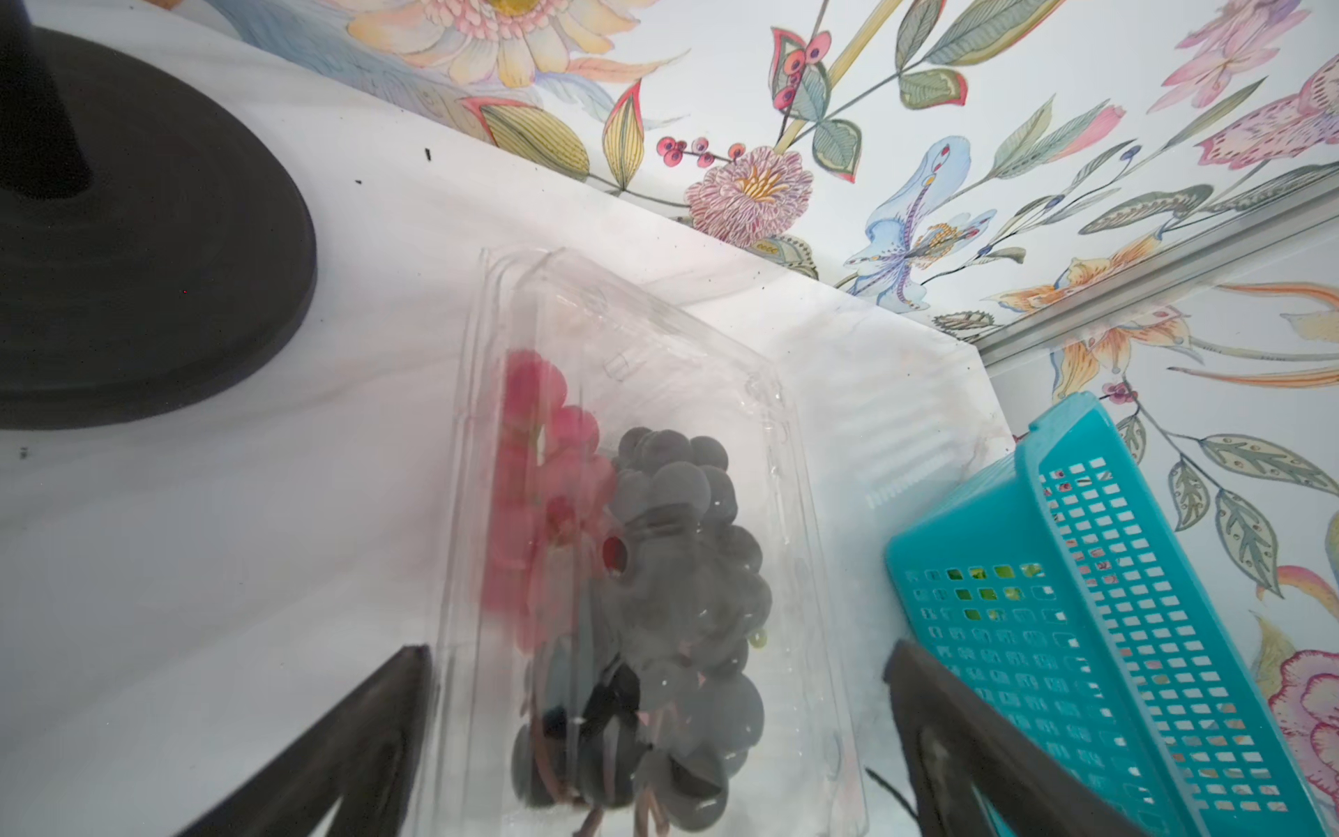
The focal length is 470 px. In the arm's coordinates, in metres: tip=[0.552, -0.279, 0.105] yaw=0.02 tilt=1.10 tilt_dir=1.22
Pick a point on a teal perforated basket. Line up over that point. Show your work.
Teal perforated basket: pixel (1088, 653)
Where the gripper would land: (510, 679)
Gap right in the picture ≈ 0.236 m
Gap up in the picture ≈ 0.010 m
Picture right, in the arm's axes = (cos(yaw), sin(yaw)) = (cos(0.02), sin(0.02)) = (1.000, 0.020)
Picture up, in the arm's axes = (-sin(yaw), cos(yaw)) = (-0.020, 1.000)
Move = gap right × picture right + gap up × picture up = 0.236 × (1.000, 0.020) + 0.010 × (-0.020, 1.000) = (0.236, 0.015) m
New position = tip + move = (0.552, -0.279) + (0.236, 0.015) = (0.788, -0.264) m
Length of the move = √(0.236² + 0.015²) = 0.236 m
Lined up already (within 0.02 m)? 0.236 ≥ 0.02, so no
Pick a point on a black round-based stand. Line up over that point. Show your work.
Black round-based stand: pixel (144, 254)
Where the gripper would land: (510, 679)
Gap right in the picture ≈ -0.123 m
Gap up in the picture ≈ 0.093 m
Picture right, in the arm's axes = (cos(yaw), sin(yaw)) = (cos(0.02), sin(0.02)) = (1.000, 0.020)
Picture up, in the arm's axes = (-sin(yaw), cos(yaw)) = (-0.020, 1.000)
Move = gap right × picture right + gap up × picture up = -0.123 × (1.000, 0.020) + 0.093 × (-0.020, 1.000) = (-0.125, 0.091) m
New position = tip + move = (0.552, -0.279) + (-0.125, 0.091) = (0.427, -0.188) m
Length of the move = √((-0.125)² + 0.091²) = 0.155 m
Lined up already (within 0.02 m)? 0.155 ≥ 0.02, so no
